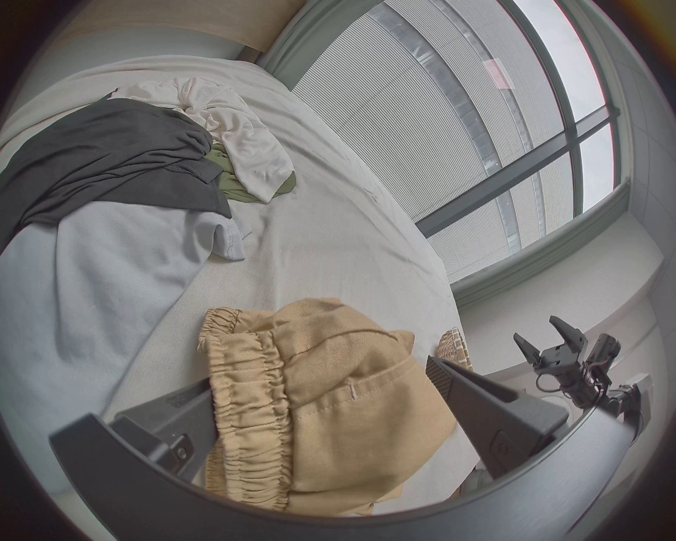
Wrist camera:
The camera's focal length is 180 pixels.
### In three-dimensional space, how far apart are the point at (334, 235) and the point at (405, 287)?
A) 28.4 centimeters
B) 17.8 centimeters
C) 45.2 centimeters
D) 11.2 centimeters
A)

### Give me the range from the camera to the point at (324, 130).
A) 71.3 centimeters
B) 34.1 centimeters
C) 49.3 centimeters
A)

### Find the distance between the point at (386, 168) and the point at (399, 150).
A) 15.4 centimeters
B) 23.9 centimeters
C) 9.9 centimeters
D) 6.4 centimeters
A)

